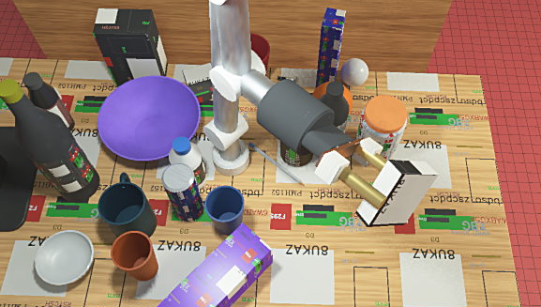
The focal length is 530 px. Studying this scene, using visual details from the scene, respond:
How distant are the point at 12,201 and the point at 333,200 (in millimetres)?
588

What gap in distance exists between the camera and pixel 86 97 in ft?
3.670

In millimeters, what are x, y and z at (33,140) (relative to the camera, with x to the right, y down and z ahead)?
(-359, -20, 826)

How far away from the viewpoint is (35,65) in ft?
3.812

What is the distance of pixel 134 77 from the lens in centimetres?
110.0

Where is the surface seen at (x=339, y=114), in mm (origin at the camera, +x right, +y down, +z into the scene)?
(121, -69, 919)

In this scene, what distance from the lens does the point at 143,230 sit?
0.929 meters

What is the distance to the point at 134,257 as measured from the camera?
3.045 feet

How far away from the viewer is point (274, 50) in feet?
5.309

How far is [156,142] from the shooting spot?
1057 mm

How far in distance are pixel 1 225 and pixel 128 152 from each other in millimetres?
253

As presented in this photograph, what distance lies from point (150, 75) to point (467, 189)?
668mm

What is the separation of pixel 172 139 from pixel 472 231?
60.0 centimetres

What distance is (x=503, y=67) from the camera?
2.073 meters

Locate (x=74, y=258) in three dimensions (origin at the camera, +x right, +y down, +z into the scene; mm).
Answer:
(-341, 184, 944)

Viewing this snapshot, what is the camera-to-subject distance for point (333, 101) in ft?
2.961

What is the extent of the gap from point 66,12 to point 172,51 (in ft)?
1.022
